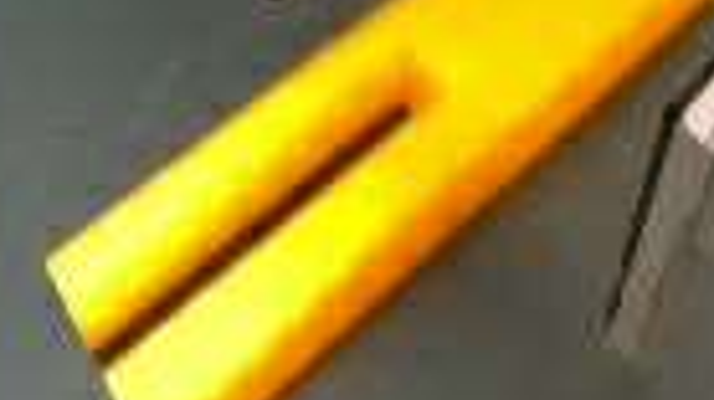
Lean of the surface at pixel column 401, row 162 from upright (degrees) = 89
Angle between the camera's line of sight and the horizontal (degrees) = 50
